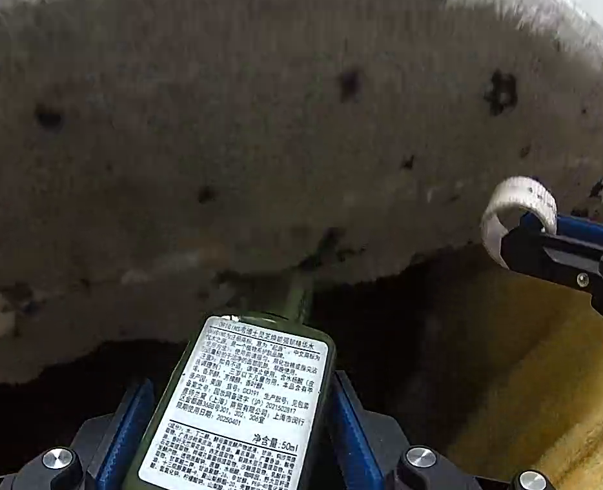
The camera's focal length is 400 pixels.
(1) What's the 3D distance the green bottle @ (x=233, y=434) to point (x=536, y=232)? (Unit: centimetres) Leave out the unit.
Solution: 13.2
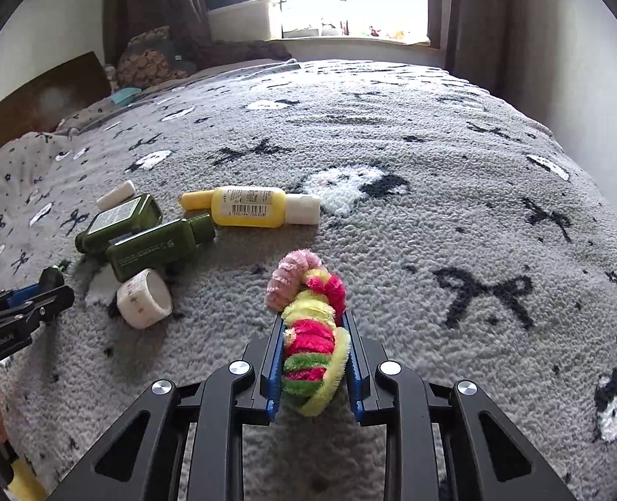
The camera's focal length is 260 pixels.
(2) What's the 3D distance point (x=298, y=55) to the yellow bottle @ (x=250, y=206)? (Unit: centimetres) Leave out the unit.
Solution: 151.1
